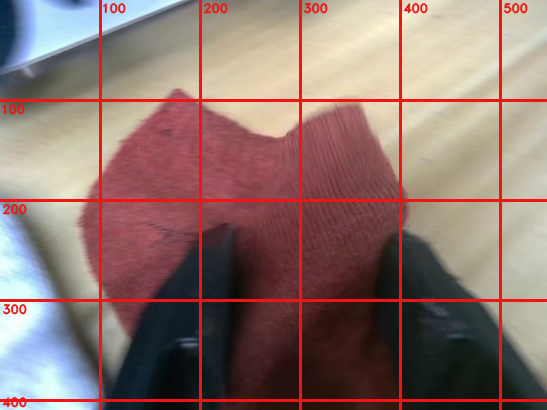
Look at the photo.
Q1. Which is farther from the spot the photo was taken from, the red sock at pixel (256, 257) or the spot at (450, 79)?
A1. The spot at (450, 79)

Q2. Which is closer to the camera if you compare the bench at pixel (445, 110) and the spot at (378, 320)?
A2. The spot at (378, 320)

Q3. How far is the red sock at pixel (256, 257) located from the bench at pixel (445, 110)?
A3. 10.0 cm

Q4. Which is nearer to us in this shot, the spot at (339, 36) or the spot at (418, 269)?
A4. The spot at (418, 269)

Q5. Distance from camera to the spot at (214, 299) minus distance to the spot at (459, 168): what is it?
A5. -5.8 cm

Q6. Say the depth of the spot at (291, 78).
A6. 12.9 cm

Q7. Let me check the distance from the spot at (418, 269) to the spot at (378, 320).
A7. 1.6 cm

